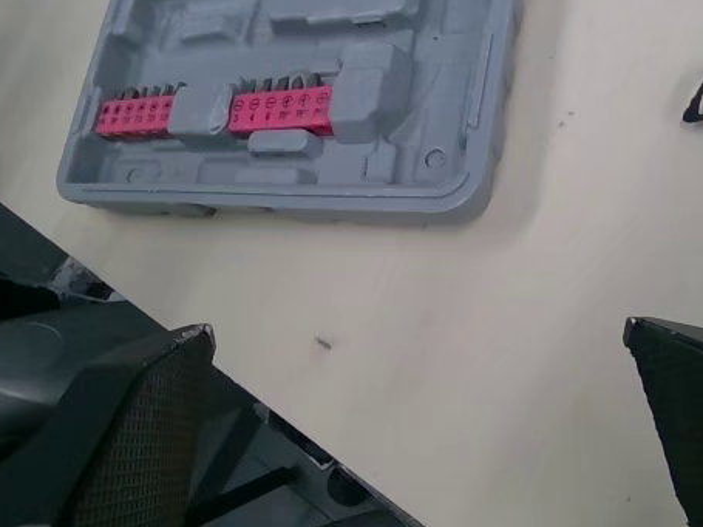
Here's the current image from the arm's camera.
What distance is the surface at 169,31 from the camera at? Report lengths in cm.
31.2 cm
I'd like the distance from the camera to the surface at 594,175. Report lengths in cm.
19.4 cm
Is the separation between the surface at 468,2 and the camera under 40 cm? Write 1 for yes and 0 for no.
1
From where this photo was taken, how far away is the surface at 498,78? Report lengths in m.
0.205 m
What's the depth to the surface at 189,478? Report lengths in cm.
8.9 cm
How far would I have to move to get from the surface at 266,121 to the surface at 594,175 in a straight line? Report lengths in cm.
12.7 cm
